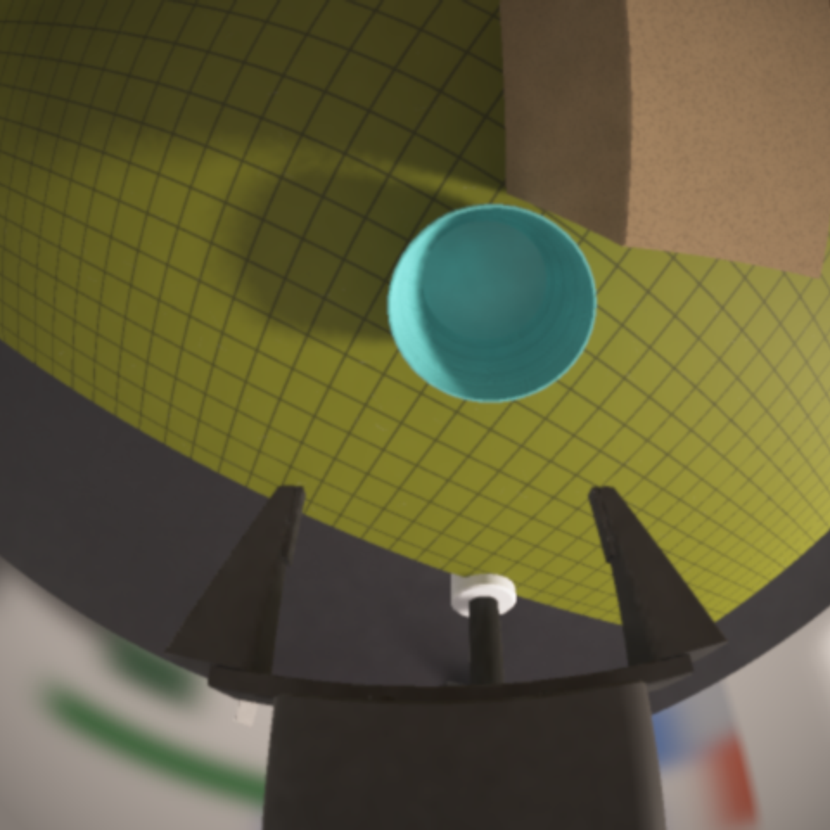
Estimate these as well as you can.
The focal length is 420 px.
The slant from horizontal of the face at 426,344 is 77 degrees.
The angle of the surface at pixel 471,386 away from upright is 4 degrees.
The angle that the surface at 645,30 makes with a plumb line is 90 degrees.
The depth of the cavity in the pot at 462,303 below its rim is 7.2 cm.
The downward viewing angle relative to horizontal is 57 degrees.
